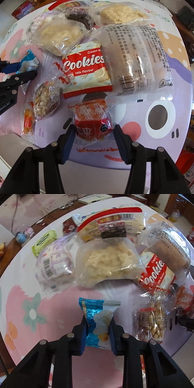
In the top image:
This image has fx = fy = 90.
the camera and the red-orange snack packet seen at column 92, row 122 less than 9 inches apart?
Yes

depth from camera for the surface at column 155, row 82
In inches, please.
3.4

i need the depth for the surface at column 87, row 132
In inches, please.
4.0

